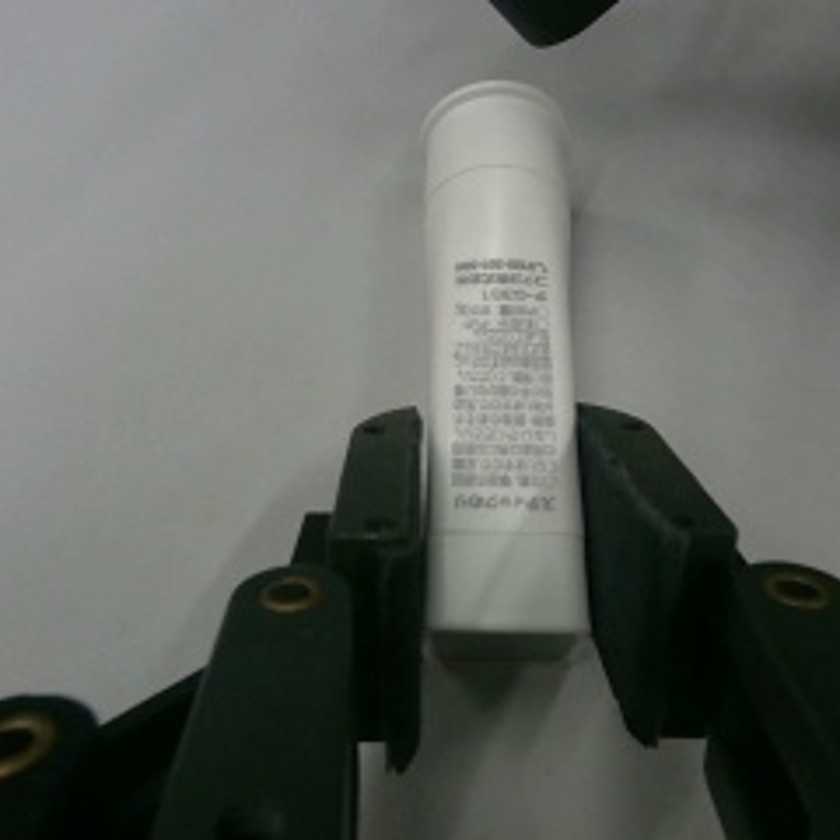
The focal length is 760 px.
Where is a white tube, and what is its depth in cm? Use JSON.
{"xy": [509, 603], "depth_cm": 7.7}
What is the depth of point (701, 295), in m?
0.14
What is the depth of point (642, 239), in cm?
14.3
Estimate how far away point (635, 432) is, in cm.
8.5
